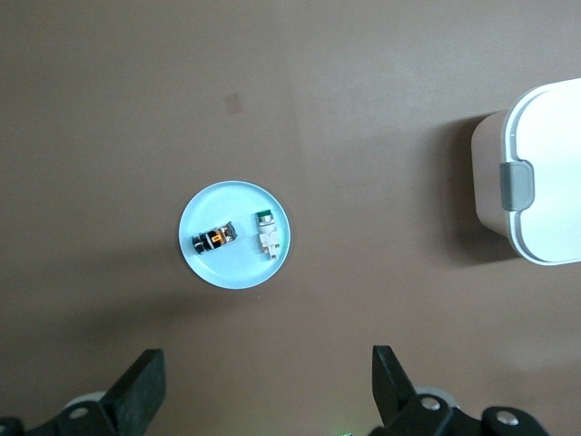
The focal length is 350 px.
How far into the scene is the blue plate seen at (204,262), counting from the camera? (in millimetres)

Approximately 604 millimetres.

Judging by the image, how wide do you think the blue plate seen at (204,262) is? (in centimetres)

18.7 centimetres wide.

